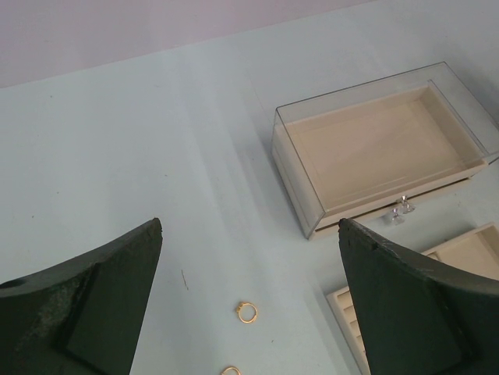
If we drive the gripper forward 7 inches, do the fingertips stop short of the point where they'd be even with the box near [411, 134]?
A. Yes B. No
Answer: A. Yes
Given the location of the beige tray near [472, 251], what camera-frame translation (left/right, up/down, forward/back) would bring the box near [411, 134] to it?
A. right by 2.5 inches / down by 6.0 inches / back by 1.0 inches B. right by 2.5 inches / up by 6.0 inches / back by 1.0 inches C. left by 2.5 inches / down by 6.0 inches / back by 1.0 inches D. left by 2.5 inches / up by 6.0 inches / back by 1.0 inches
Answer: A. right by 2.5 inches / down by 6.0 inches / back by 1.0 inches
